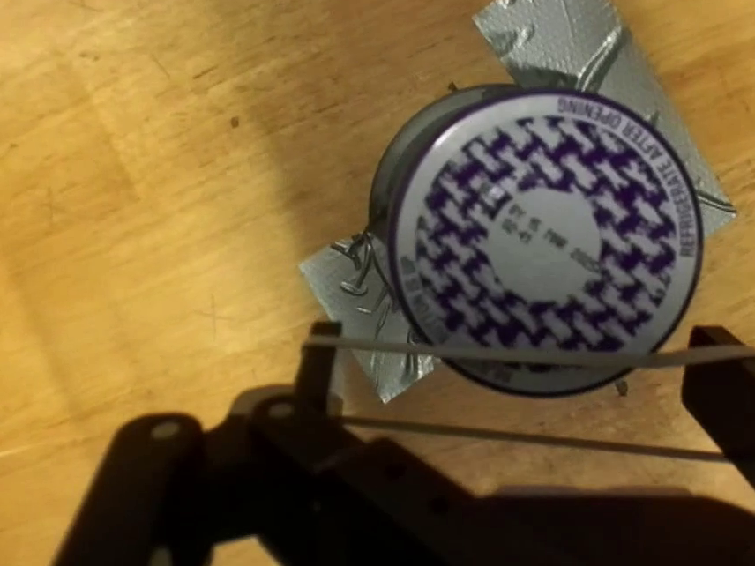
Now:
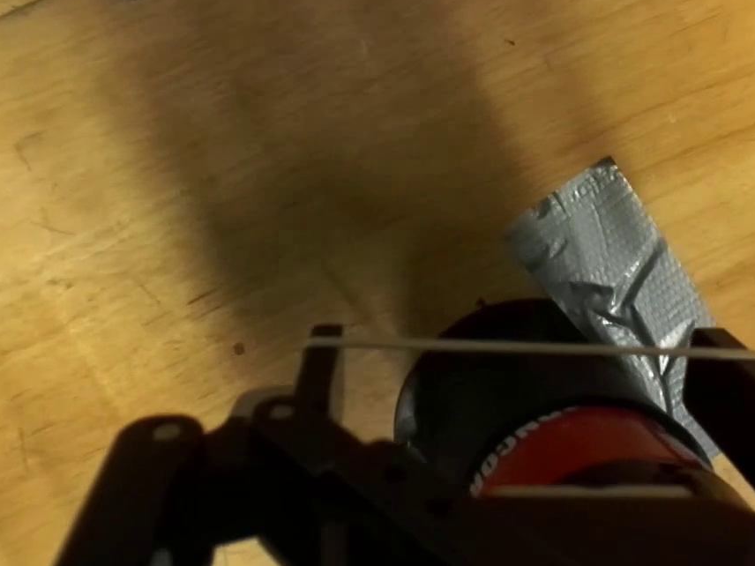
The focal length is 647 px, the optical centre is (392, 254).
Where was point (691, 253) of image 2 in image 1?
[656, 44]
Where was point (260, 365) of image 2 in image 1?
[252, 139]
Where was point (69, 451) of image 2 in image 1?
[87, 211]
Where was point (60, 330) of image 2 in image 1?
[86, 98]
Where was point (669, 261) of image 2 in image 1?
[633, 52]
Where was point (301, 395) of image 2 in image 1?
on the gripper
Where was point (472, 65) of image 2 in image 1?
out of view
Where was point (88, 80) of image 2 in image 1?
out of view
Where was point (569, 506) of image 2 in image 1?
on the gripper
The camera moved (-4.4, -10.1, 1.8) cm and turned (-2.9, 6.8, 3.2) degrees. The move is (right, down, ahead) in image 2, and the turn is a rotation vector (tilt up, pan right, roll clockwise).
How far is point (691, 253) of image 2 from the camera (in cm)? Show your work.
Same point in image 1: (656, 44)
Lens distortion: small
With the camera's turn undone = (656, 44) rotated by (2.9, -6.8, -3.2) degrees = (562, 4)
Parallax in y = 4 − 253 = -249 px
Pixels from centre = 4 − 254 = -250 px
Depth = (focal length × move down − pixels from centre × move ahead) / parallax = (647 × (-10.1) − (-250) × 1.8) / (-249) = (-6534.7 − (-450)) / (-249) = -6084.7 / (-249) = 24.4 cm
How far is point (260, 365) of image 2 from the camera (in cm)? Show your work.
Same point in image 1: (252, 139)
Lens distortion: small
With the camera's turn undone = (252, 139) rotated by (2.9, -6.8, -3.2) degrees = (160, 111)
Parallax in y = 111 − 365 = -254 px
Pixels from centre = 111 − 254 = -143 px
Depth = (focal length × move down − pixels from centre × move ahead) / parallax = (647 × (-10.1) − (-143) × 1.8) / (-254) = (-6534.7 − (-257.4)) / (-254) = -6277.3 / (-254) = 24.7 cm
